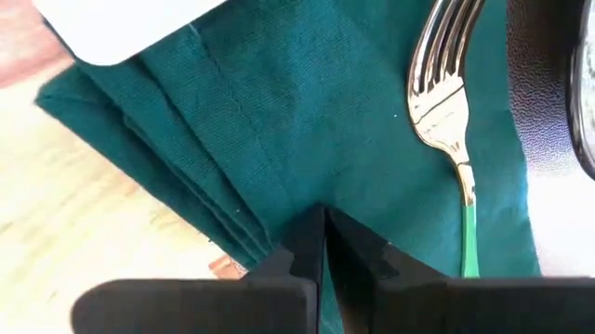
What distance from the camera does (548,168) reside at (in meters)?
0.159

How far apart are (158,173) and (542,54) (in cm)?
16.1

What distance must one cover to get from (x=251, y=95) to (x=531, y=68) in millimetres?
127

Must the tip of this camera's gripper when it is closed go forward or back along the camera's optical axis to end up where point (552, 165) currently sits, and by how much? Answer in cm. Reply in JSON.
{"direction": "forward", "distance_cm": 5.0}

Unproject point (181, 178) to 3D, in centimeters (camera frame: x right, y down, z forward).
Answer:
(-3.5, 0.3, 8.9)

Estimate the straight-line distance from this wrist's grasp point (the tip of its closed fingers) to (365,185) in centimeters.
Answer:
2.0

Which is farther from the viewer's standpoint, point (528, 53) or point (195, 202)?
point (528, 53)

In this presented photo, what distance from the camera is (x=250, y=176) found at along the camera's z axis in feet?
0.308

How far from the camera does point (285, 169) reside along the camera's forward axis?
0.099 metres

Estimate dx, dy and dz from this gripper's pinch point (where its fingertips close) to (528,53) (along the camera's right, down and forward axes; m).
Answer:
(0.089, -0.070, 0.019)

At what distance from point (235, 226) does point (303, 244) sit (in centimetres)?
3.4

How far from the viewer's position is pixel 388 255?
6.8cm

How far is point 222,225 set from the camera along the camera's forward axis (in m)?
0.099

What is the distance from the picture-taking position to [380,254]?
6.9cm

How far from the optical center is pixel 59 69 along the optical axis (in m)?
0.071

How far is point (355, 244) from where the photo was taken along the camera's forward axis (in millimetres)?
74

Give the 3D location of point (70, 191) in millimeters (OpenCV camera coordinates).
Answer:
(-63, 6, 81)

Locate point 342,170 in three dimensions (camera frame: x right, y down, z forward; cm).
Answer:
(1.5, 0.0, 10.9)

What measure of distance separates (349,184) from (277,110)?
4.0 cm

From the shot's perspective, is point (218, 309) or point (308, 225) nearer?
point (218, 309)

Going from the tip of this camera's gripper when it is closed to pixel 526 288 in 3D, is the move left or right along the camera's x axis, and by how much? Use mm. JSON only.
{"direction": "right", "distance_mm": 16}

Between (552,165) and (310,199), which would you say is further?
(552,165)

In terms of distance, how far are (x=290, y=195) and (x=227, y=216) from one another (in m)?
0.022

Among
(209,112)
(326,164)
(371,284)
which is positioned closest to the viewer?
(371,284)

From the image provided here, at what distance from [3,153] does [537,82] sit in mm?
195

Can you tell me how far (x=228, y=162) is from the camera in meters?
0.090

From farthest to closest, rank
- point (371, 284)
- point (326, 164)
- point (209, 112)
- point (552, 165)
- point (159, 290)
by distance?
point (552, 165)
point (326, 164)
point (209, 112)
point (371, 284)
point (159, 290)
